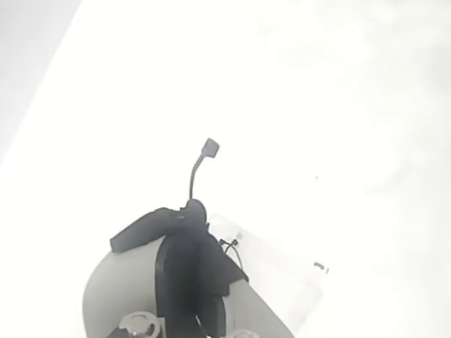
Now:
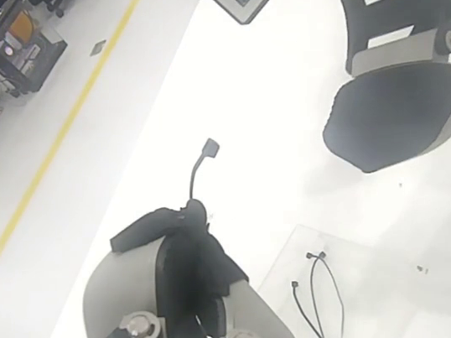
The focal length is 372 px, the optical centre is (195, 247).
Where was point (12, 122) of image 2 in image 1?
out of view
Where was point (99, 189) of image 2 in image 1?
[6, 108]
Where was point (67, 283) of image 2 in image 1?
out of view
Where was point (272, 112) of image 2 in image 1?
[199, 65]
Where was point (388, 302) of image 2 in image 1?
[286, 293]
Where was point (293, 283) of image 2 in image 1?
hidden
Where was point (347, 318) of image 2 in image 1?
hidden
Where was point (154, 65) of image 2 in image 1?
out of view
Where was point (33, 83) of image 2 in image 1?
out of view
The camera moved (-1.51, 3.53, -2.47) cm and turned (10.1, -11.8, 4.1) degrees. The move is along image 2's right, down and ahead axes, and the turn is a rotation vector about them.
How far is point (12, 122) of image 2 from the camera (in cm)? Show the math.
Same point in image 1: out of view, so can't triangulate
Depth by eye ≈ 284.3 cm
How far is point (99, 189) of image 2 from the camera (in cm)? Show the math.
Same point in image 1: (6, 108)
Lens distortion: small
With the camera's turn undone = (6, 108) rotated by (-10.1, 11.8, -4.1) degrees = (94, 196)
Shift in y = 196 − 189 = 7 px, too small to triangulate
Depth by eye ≈ 178.8 cm
